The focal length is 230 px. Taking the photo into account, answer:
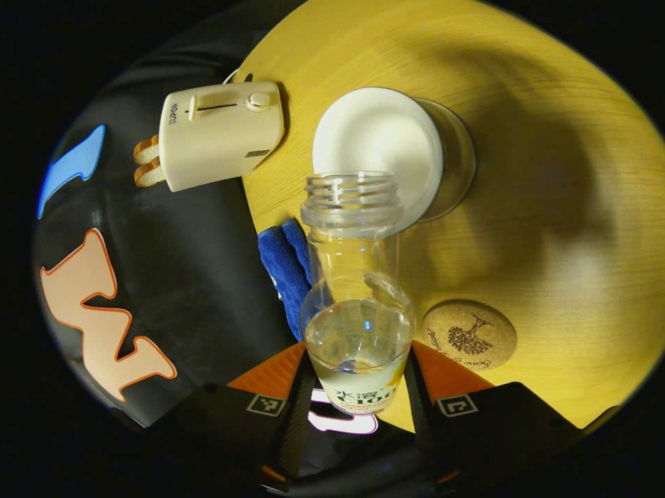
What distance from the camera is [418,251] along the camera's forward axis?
0.161 metres

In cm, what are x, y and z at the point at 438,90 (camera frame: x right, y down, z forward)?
(6.3, -11.8, 9.6)

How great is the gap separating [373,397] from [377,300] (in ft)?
0.243

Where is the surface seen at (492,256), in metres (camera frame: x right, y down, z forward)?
(0.101, 0.006, 0.114)

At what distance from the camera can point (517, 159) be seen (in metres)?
0.080

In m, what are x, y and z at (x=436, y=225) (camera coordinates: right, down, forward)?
(0.072, -0.019, 0.141)

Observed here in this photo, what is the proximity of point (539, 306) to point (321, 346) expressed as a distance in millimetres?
139

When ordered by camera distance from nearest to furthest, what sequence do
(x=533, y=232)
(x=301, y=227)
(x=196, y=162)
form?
1. (x=533, y=232)
2. (x=196, y=162)
3. (x=301, y=227)

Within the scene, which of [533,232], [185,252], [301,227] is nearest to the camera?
[533,232]

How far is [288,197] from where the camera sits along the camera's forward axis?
289 mm

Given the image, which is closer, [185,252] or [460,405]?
[460,405]

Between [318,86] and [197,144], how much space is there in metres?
0.143

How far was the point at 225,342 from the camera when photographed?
1.295ft

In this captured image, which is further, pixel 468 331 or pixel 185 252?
pixel 185 252

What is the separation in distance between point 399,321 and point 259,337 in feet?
1.463

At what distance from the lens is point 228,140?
197mm

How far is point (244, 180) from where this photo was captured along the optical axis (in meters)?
0.409

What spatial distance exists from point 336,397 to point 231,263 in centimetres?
37.3

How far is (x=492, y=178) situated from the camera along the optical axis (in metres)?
0.097

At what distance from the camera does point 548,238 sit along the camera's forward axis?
0.079 m

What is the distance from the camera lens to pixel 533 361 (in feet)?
0.315

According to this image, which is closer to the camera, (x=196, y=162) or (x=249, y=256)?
(x=196, y=162)

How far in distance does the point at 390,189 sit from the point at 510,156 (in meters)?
0.082
